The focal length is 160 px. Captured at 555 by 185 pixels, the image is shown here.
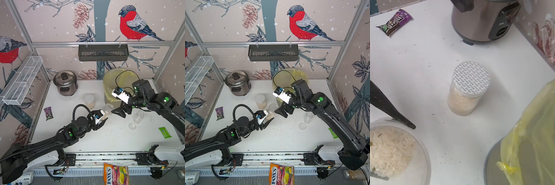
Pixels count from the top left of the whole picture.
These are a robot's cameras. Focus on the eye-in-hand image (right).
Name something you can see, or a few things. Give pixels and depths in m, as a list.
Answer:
- moldy rice (386,152): 0.165 m

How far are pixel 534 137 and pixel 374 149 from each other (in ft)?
0.65

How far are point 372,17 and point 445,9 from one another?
0.925 ft

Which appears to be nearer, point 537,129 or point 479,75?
point 537,129

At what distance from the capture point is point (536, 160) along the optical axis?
0.710ft

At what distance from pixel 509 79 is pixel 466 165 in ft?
0.96

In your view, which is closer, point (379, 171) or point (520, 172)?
point (379, 171)

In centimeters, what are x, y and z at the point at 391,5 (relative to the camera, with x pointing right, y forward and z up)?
(-30.2, 68.0, 34.5)

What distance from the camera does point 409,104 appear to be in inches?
18.05

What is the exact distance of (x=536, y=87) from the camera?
58.6 cm

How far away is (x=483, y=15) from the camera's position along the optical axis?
0.51m

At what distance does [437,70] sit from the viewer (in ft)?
1.75

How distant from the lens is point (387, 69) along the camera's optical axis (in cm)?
49.5

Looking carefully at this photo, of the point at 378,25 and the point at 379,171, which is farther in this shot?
the point at 378,25

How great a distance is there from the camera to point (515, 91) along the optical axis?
0.56m

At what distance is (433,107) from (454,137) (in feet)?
0.33

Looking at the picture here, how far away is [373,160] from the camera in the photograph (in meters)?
0.16

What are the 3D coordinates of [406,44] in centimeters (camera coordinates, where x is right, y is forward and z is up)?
(-19.4, 55.7, 15.6)
